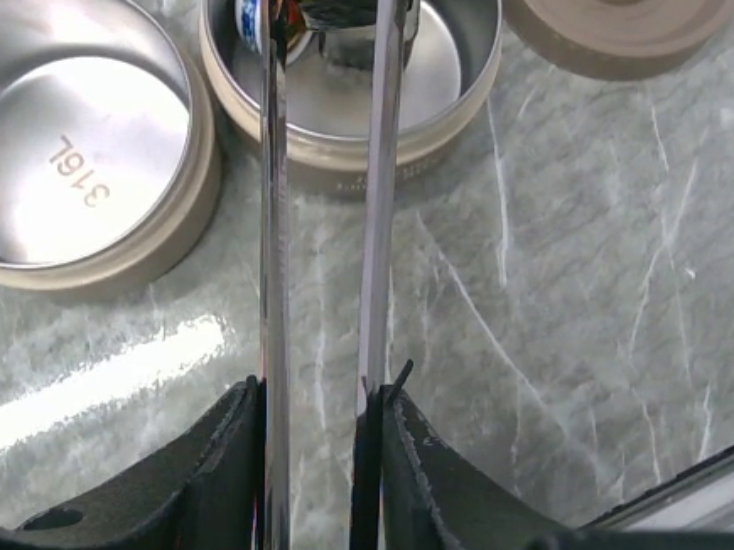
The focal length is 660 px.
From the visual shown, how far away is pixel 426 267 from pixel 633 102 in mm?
125

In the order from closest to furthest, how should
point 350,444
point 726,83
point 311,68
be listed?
1. point 350,444
2. point 311,68
3. point 726,83

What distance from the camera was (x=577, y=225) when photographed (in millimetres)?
295

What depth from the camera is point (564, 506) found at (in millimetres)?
268

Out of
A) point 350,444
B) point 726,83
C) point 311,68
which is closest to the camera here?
point 350,444

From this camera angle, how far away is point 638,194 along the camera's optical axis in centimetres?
30.0

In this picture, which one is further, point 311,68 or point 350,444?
point 311,68

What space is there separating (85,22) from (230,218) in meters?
0.10

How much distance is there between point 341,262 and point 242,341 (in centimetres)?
5.4

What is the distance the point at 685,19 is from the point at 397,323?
0.19 m

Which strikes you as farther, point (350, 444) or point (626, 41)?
point (626, 41)

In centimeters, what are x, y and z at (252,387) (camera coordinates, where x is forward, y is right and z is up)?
(13.9, -2.4, -2.4)

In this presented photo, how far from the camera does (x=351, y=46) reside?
11.19 inches

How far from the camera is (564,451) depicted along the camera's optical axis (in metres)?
0.27

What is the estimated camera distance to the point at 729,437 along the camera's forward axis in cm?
27.9

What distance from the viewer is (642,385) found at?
281 millimetres

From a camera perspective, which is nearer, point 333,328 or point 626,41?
point 333,328

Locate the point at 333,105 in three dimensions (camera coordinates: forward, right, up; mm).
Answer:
(293, -15, 73)

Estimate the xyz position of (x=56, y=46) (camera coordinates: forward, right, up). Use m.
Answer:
(0.278, -0.130, 0.095)

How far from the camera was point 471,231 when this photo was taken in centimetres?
29.1

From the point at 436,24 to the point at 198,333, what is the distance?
0.576 ft

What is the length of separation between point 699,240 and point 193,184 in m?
0.22

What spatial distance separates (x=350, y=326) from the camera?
278mm
